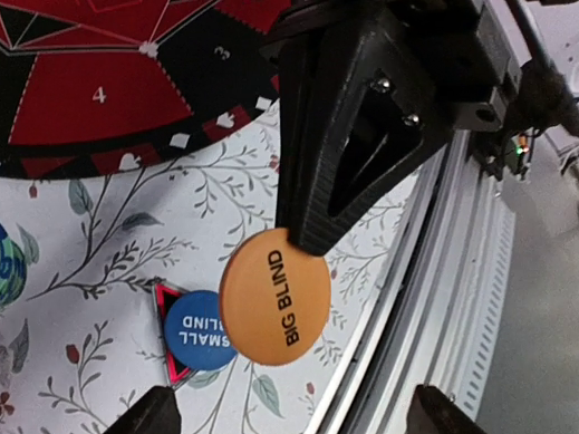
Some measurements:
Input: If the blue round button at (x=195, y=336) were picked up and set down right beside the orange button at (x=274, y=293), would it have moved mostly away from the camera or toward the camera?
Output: toward the camera
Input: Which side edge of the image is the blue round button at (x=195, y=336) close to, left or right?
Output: left
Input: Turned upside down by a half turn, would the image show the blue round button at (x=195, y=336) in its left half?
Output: no
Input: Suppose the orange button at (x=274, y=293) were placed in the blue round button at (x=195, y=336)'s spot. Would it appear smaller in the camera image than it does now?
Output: yes
